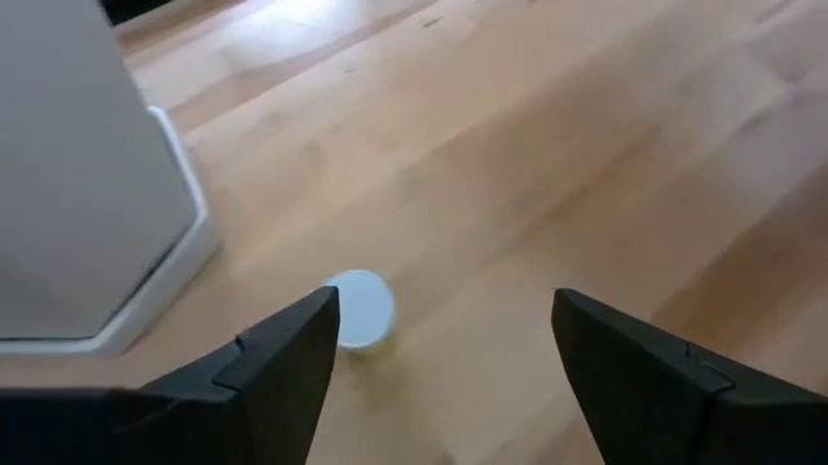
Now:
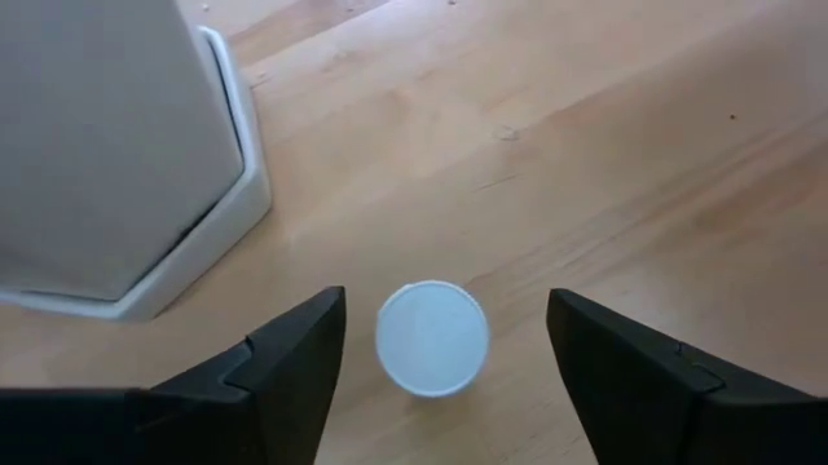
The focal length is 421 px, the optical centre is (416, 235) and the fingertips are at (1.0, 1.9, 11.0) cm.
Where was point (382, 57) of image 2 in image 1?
[298, 116]
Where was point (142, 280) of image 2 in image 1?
[116, 316]
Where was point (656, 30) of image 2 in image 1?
[506, 79]
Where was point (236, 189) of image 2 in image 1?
[191, 232]
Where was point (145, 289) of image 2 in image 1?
[122, 322]
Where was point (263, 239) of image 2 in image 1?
[216, 271]
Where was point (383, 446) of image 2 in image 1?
[336, 420]
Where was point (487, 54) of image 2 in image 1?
[381, 108]
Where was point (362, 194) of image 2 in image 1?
[295, 225]
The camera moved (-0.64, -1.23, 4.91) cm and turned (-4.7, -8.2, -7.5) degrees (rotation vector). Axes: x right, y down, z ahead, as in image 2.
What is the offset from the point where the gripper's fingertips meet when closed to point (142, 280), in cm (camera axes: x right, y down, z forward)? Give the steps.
Match in image 1: (116, 316)
Lens distortion: small
Corrected for the turn = (116, 316) rotated by (4.7, 8.2, 7.5) degrees = (196, 243)
Parallax in x = 196 - 142 = 54 px
Pixels from centre = 196 - 416 = -220 px
Depth = (focal length * move right - pixels from centre * move ahead) / parallax = (421 * (-0.64) - (-220) * 4.91) / 54 = (-269.44 - (-1080.2)) / 54 = 810.76 / 54 = 15.0 cm
Right of the camera = (x - centre x) * depth / focal length = (142 - 416) * 15.0 / 421 = -9.8 cm
Down from the camera = (y - centre y) * depth / focal length = (280 - 235) * 15.0 / 421 = 1.6 cm
From the fingertips = (right, down, depth) - fingertips = (-9.8, 1.6, 15.0) - (1.0, 1.9, 11.0) = (-10.8, -0.3, 4.0) cm
Would closing now pinch that exact spot? no
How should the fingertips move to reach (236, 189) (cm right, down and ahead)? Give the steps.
Match in image 1: (191, 232)
Lens distortion: small
Corrected for the turn = (191, 232) rotated by (4.7, 8.2, 7.5) degrees = (266, 175)
Parallax in x = 266 - 236 = 30 px
Pixels from centre = 266 - 416 = -150 px
Depth = (focal length * move right - pixels from centre * move ahead) / parallax = (421 * (-0.64) - (-150) * 4.91) / 30 = (-269.44 - (-736.5)) / 30 = 467.06 / 30 = 15.6 cm
Right of the camera = (x - centre x) * depth / focal length = (236 - 416) * 15.6 / 421 = -6.7 cm
Down from the camera = (y - centre y) * depth / focal length = (189 - 235) * 15.6 / 421 = -1.7 cm
From the fingertips = (right, down, depth) - fingertips = (-6.7, -1.7, 15.6) - (1.0, 1.9, 11.0) = (-7.7, -3.6, 4.6) cm
Would closing now pinch that exact spot? no
